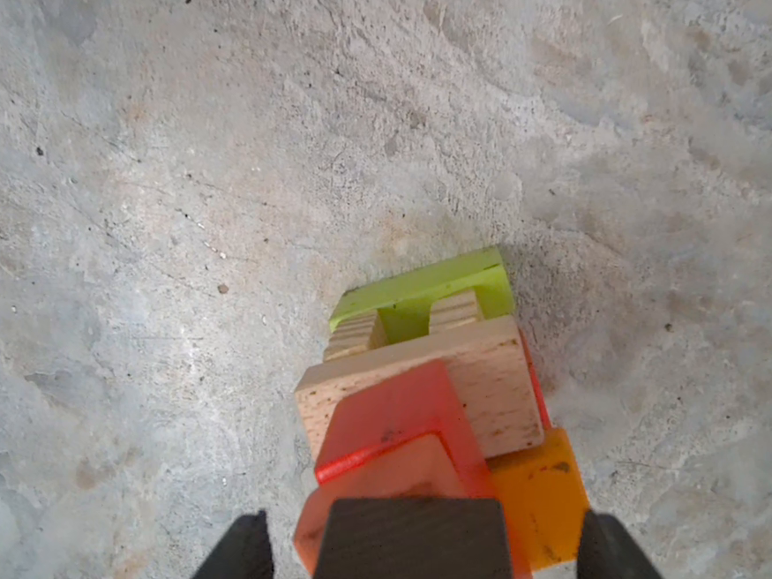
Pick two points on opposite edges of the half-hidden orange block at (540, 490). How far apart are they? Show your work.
True size ≈ 3.0 cm
Opposite edges: (527, 450), (563, 561)
Size in the image = √((563 - 527)² + (561 - 450)²) = 117 px
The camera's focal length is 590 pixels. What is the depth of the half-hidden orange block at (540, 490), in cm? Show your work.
Distance = focal length × true size / size in the image = 590 × 3.0 / 117 = 15.1 cm
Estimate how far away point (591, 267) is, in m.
0.220
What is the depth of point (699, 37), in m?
0.206
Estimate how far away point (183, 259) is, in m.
0.225
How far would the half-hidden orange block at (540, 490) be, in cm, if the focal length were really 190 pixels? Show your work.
Distance = focal length × true size / size in the image = 190 × 3.0 / 117 = 4.9 cm
